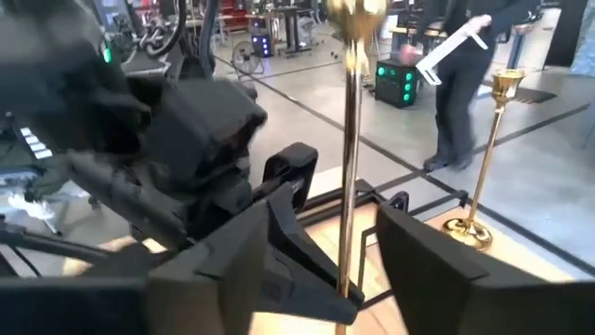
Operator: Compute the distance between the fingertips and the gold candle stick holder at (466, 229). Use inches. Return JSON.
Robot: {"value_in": 16.6}
